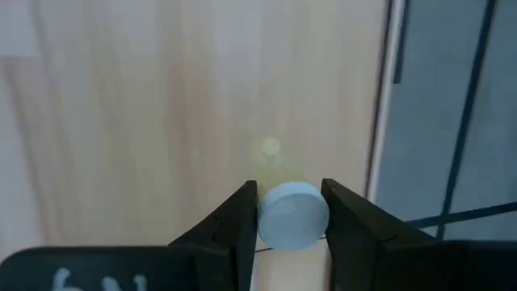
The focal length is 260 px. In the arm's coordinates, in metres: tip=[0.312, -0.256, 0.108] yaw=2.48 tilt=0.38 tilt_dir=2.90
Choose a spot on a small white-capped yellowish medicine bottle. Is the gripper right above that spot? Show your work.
Small white-capped yellowish medicine bottle: at (292, 214)
Spot straight below the gripper: (287, 191)
Error right in the picture ≈ -0.007 m
Error up in the picture ≈ -0.001 m
Picture right, in the arm's axes = (cos(yaw), sin(yaw)) = (cos(2.48), sin(2.48)) = (-0.789, 0.614)
Picture up, in the arm's axes = (-sin(yaw), cos(yaw)) = (-0.614, -0.789)
Move = error right × picture right + error up × picture up = -0.007 × (-0.789, 0.614) + (-0.001) × (-0.614, -0.789) = (0.006, -0.004) m
New position = tip + move = (0.312, -0.256) + (0.006, -0.004) = (0.318, -0.260) m
Distance to move = √(0.006² + (-0.004)²) = 0.007 m
Lined up (within 0.02 m)? 0.007 < 0.02, so yes
